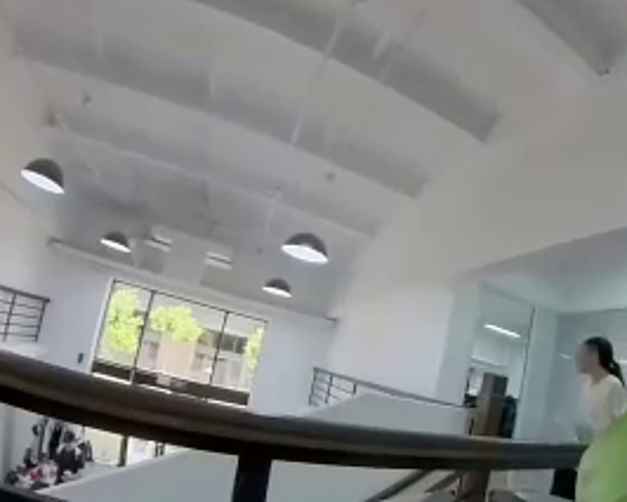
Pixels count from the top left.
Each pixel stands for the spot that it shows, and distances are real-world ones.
The vector from pixel (385, 218) to pixel (359, 451) has a length of 5.2 metres.
Pixel (446, 62) lies at a distance from pixel (493, 60) of about 0.4 metres.
As far as I can tell, pixel (385, 218) is 5.7 metres from the camera.
